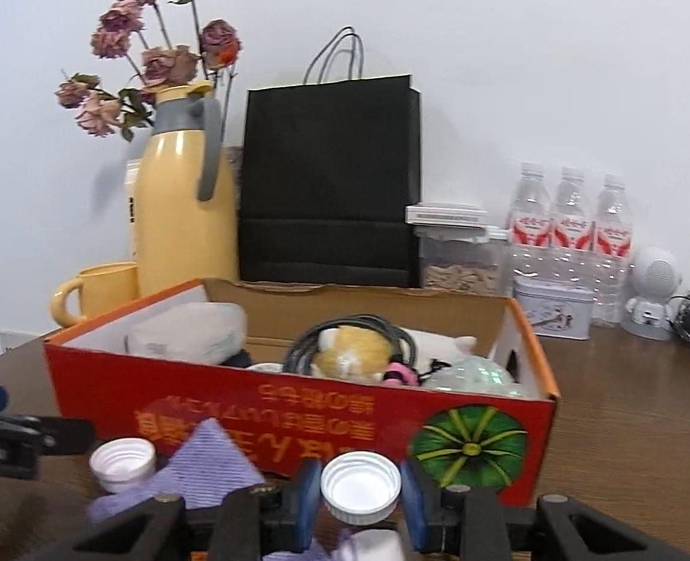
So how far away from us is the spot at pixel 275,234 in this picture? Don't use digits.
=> Six hundred forty-one millimetres
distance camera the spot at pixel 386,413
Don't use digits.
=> Two hundred five millimetres
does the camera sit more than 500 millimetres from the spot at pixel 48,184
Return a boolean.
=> True
